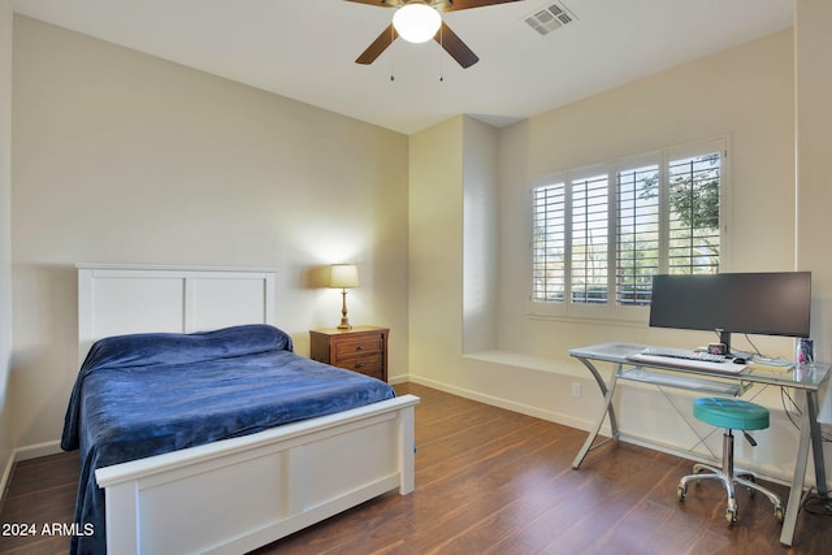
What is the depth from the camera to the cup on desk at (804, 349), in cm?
232.1
